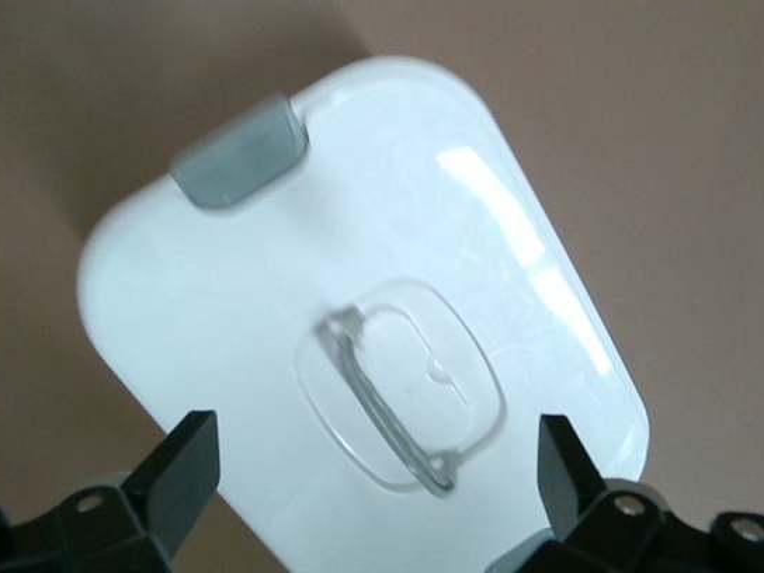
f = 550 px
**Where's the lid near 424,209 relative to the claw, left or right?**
right

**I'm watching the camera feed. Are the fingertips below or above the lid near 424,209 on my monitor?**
below

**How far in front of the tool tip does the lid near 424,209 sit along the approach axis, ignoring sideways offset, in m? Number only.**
0.15

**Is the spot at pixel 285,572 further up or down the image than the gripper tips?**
down

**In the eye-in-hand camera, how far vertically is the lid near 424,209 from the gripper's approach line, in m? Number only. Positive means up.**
+0.07

